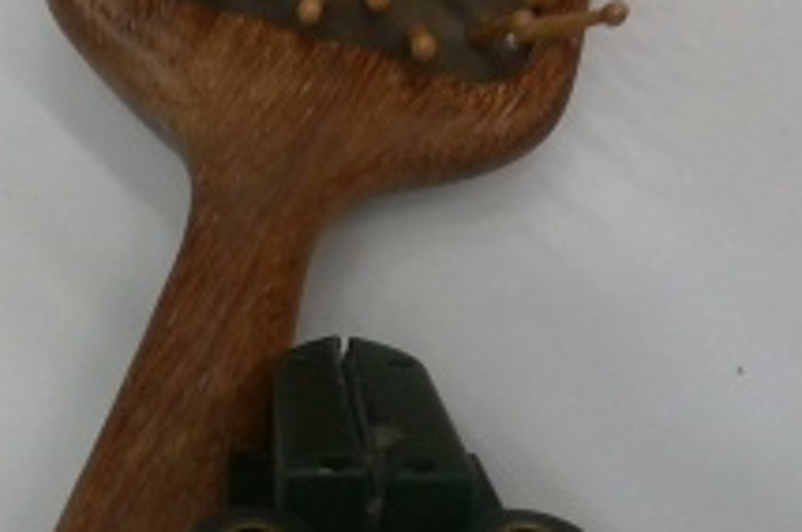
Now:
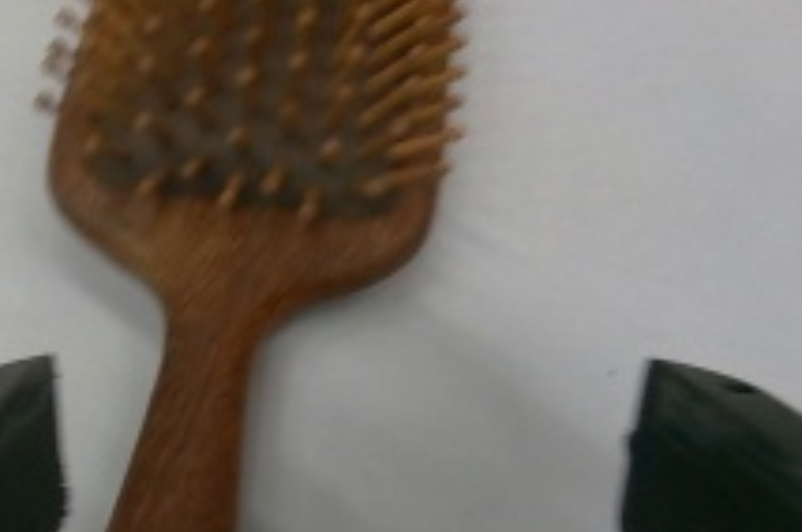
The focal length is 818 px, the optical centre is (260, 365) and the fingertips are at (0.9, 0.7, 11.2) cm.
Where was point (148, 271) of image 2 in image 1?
[176, 108]
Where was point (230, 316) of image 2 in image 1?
[289, 187]
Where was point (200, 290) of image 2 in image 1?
[250, 144]
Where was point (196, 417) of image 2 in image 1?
[229, 323]
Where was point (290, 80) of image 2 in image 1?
out of view
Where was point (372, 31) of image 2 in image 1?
out of view
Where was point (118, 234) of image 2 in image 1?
[137, 52]
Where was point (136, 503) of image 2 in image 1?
[132, 438]
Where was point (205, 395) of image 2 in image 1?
[245, 294]
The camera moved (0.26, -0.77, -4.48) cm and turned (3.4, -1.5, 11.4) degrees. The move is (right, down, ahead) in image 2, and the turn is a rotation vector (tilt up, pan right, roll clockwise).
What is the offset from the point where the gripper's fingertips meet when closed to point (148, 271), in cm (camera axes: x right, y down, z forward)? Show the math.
Match in image 1: (176, 108)
Lens distortion: small
With the camera's turn undone = (176, 108) rotated by (-3.4, 1.5, -11.4) degrees = (155, 180)
Parallax in y = 180 - 271 = -91 px
Pixels from centre = 180 - 365 = -185 px
Depth = (focal length * move down - pixels from centre * move ahead) / parallax = (818 * (-0.77) - (-185) * (-4.48)) / (-91) = (-629.86 - 828.8) / (-91) = -1458.66 / (-91) = 16.0 cm
Right of the camera = (x - centre x) * depth / focal length = (148 - 260) * 16.0 / 818 = -2.2 cm
Down from the camera = (y - centre y) * depth / focal length = (271 - 365) * 16.0 / 818 = -1.8 cm
Offset = (right, down, depth) - fingertips = (-2.2, -1.8, 16.0) - (0.9, 0.7, 11.2) = (-3.1, -2.5, 4.8) cm
Between the fingers? no
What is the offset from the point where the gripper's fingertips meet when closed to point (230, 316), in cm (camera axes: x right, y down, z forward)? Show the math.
Match in image 1: (289, 187)
Lens distortion: small
With the camera's turn undone = (289, 187) rotated by (-3.4, 1.5, -11.4) degrees = (279, 233)
Parallax in y = 233 - 316 = -83 px
Pixels from centre = 233 - 365 = -132 px
Depth = (focal length * move down - pixels from centre * move ahead) / parallax = (818 * (-0.77) - (-132) * (-4.48)) / (-83) = (-629.86 - 591.36) / (-83) = -1221.22 / (-83) = 14.7 cm
Right of the camera = (x - centre x) * depth / focal length = (230 - 260) * 14.7 / 818 = -0.5 cm
Down from the camera = (y - centre y) * depth / focal length = (316 - 365) * 14.7 / 818 = -0.9 cm
Offset = (right, down, depth) - fingertips = (-0.5, -0.9, 14.7) - (0.9, 0.7, 11.2) = (-1.4, -1.6, 3.5) cm
Between the fingers? no
